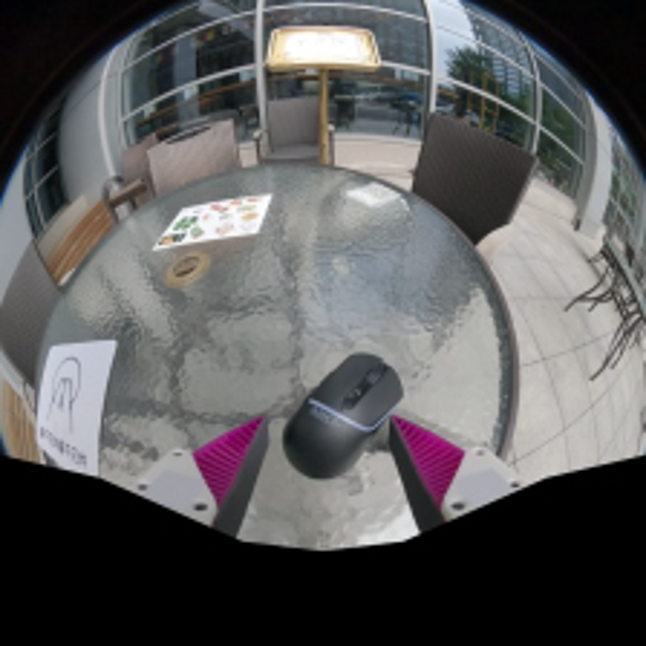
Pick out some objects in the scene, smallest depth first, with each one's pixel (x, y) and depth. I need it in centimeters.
1. paper with colorful pictures: [235, 217], 41.2 cm
2. black metal chair: [474, 177], 73.8 cm
3. brown wicker chair: [194, 154], 94.7 cm
4. black metal chair: [292, 128], 178.4 cm

